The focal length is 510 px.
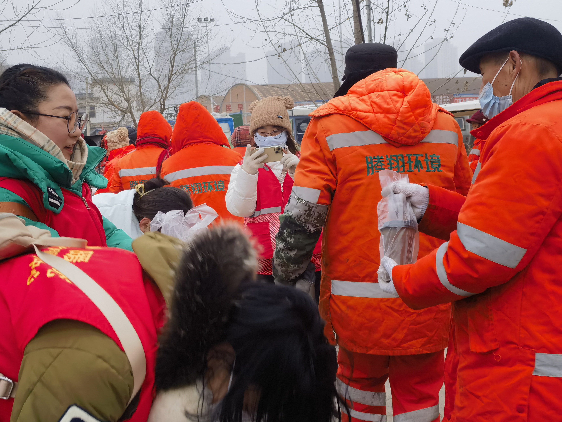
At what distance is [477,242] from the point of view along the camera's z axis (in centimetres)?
156

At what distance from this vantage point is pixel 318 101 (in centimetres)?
1270

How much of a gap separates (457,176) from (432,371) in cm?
99

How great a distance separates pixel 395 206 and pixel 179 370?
1.12 m

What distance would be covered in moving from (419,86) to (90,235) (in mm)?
1610

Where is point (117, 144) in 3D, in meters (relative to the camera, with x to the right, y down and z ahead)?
(-2.80, -1.13, 8.90)

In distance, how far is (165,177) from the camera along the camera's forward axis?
4.28 meters

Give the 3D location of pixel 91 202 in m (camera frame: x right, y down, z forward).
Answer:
(-0.83, -0.04, 2.27)

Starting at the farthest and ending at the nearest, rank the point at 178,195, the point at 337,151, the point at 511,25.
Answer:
1. the point at 178,195
2. the point at 337,151
3. the point at 511,25

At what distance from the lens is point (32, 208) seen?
1.78 meters

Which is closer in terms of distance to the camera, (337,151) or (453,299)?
(453,299)

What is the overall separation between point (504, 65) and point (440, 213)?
60 cm

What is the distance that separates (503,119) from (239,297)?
1.15m

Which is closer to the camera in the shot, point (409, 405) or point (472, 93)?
point (409, 405)

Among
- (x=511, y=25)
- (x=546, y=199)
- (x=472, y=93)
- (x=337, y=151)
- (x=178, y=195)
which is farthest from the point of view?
(x=472, y=93)

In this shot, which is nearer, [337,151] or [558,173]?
[558,173]

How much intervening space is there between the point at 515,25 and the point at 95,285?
1.63 m

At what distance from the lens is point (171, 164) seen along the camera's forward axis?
430cm

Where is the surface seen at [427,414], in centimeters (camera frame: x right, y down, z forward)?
(70, 97, 241)

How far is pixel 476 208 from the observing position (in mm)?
1585

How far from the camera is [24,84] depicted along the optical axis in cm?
194

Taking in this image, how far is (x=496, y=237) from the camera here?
153cm

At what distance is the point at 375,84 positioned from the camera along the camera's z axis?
8.03 ft
